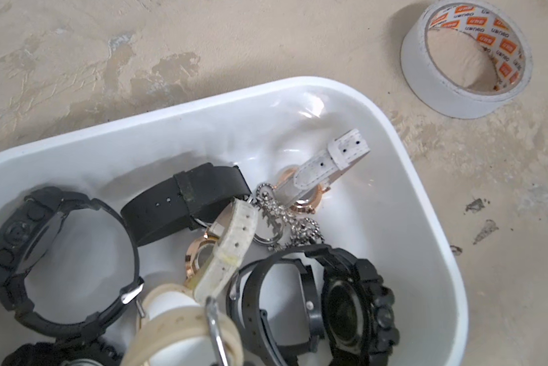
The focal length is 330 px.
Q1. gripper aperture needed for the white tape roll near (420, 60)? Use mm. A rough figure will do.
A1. 93mm

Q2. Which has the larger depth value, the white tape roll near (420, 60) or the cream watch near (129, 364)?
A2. The white tape roll

